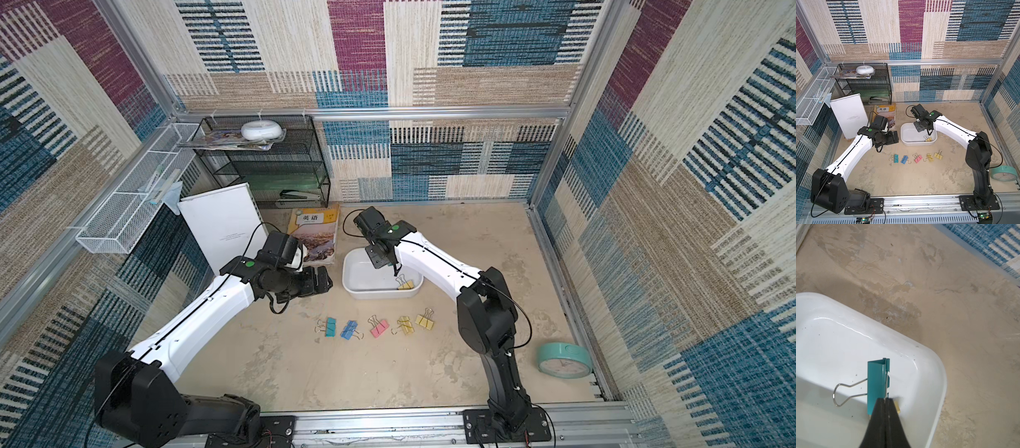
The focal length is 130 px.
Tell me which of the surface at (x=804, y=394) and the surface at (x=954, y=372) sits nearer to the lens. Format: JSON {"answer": "surface at (x=804, y=394)"}
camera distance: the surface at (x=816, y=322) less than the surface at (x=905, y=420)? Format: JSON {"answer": true}
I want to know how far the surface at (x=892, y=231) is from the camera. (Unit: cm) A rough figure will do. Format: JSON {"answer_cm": 26}
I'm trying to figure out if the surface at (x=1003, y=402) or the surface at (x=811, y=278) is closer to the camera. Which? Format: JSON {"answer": "surface at (x=811, y=278)"}
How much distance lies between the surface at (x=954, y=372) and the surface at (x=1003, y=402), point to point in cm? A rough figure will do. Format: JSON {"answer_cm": 14}
